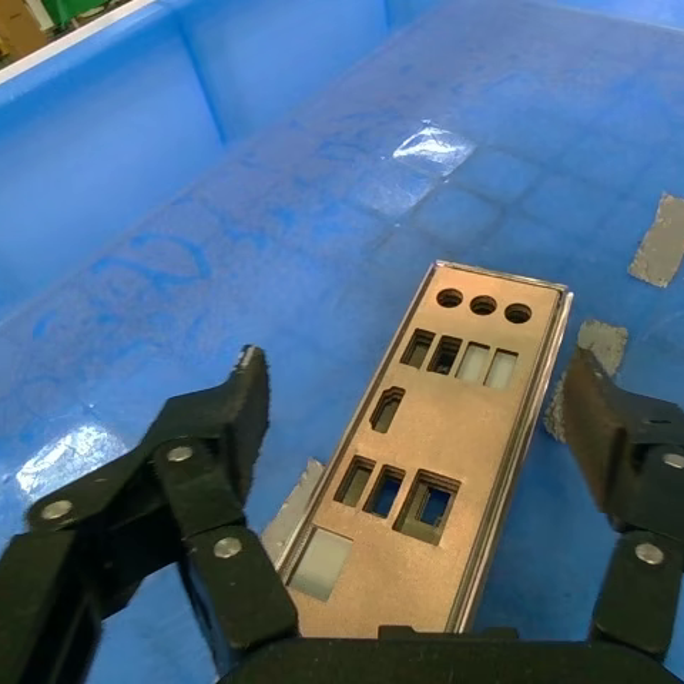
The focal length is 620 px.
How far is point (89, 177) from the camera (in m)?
0.263
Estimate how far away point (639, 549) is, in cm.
9.1
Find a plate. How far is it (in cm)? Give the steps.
Pixel: (431, 456)
Endpoints: (345, 431), (514, 485)
Apparent size = √((514 - 345)² + (485 - 431)²) = 177 px
Actual size ≈ 5.2 cm
Depth = focal length × actual size / apparent size = 620 × 5.2 / 177 = 18.2 cm
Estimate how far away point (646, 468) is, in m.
0.114
